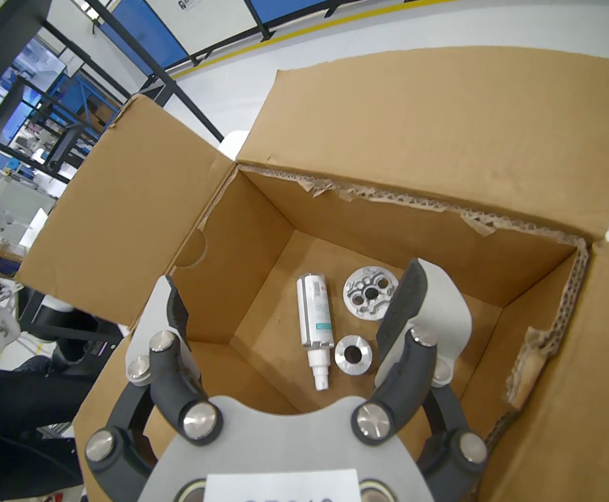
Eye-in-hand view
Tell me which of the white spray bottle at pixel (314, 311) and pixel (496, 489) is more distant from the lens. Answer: The white spray bottle at pixel (314, 311) is farther.
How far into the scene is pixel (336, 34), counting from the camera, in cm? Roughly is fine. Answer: Depth: 182 cm.
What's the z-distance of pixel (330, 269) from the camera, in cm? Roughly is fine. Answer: Maybe 34 cm.
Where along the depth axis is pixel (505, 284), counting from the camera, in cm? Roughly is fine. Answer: I'd estimate 19 cm.
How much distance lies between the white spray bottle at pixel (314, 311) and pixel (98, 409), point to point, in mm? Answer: roughly 237 mm
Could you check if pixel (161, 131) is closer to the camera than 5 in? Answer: No
